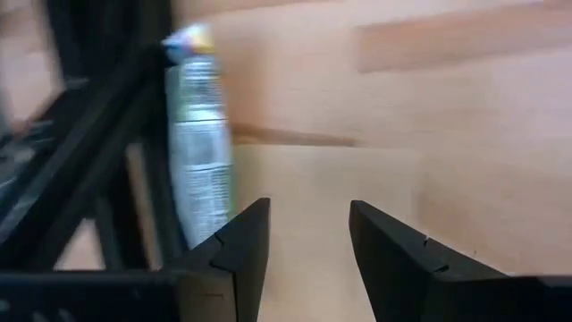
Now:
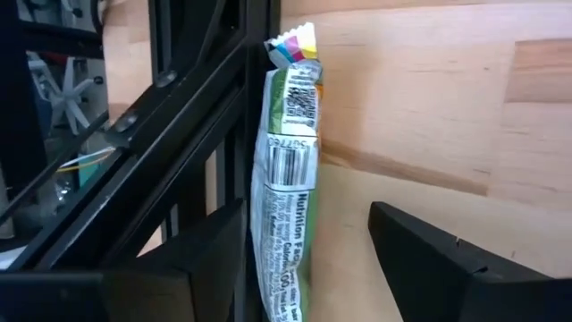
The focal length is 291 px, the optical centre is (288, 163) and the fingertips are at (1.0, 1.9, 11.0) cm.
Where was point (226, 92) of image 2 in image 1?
[134, 92]
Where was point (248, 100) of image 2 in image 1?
[155, 95]
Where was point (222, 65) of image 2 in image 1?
[127, 69]
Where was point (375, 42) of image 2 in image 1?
[259, 35]
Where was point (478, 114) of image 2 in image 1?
[343, 84]
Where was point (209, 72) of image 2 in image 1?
[116, 74]
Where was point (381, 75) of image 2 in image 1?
[268, 62]
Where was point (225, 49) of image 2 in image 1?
[128, 52]
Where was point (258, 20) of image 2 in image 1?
[154, 23]
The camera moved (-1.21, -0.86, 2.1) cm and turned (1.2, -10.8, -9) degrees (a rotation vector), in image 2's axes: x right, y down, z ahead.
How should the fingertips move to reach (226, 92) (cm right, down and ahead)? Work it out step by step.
Match in image 1: (134, 92)
Lens distortion: small
Corrected for the turn = (134, 92) rotated by (-1.2, 10.8, 9) degrees = (210, 86)
Disparity in x = 210 − 226 = -16 px
Pixels from centre = 210 − 288 = -78 px
Depth = (focal length × move right − pixels from centre × move ahead) ÷ disparity = (291 × (-1.21) − (-78) × 2.1) ÷ (-16) = (-352.11 − (-163.8)) ÷ (-16) = -188.31 ÷ (-16) = 11.8 cm
Right of the camera = (x − centre x) × depth ÷ focal length = (226 − 288) × 11.8 ÷ 291 = -2.5 cm
Down from the camera = (y − centre y) × depth ÷ focal length = (92 − 163) × 11.8 ÷ 291 = -2.9 cm
From the fingertips = (right, down, depth) − fingertips = (-2.5, -2.9, 11.8) − (1.0, 1.9, 11.0) = (-3.5, -4.8, 0.8) cm
Between the fingers? no
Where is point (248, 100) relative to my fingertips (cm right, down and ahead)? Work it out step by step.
Match in image 1: (155, 95)
Lens distortion: small
Corrected for the turn = (155, 95) rotated by (-1.2, 10.8, 9) degrees = (228, 91)
Disparity in x = 228 − 248 = -20 px
Pixels from centre = 228 − 288 = -60 px
Depth = (focal length × move right − pixels from centre × move ahead) ÷ disparity = (291 × (-1.21) − (-60) × 2.1) ÷ (-20) = (-352.11 − (-126)) ÷ (-20) = -226.11 ÷ (-20) = 11.3 cm
Right of the camera = (x − centre x) × depth ÷ focal length = (248 − 288) × 11.3 ÷ 291 = -1.6 cm
Down from the camera = (y − centre y) × depth ÷ focal length = (100 − 163) × 11.3 ÷ 291 = -2.4 cm
From the fingertips = (right, down, depth) − fingertips = (-1.6, -2.4, 11.3) − (1.0, 1.9, 11.0) = (-2.6, -4.3, 0.3) cm
Between the fingers? no
